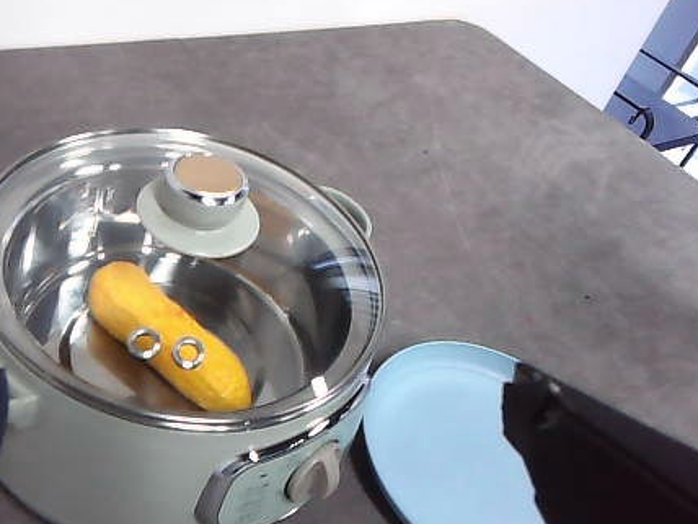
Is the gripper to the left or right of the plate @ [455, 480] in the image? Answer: left
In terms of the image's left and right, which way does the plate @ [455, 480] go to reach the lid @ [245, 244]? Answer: left
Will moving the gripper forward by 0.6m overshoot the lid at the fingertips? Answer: yes
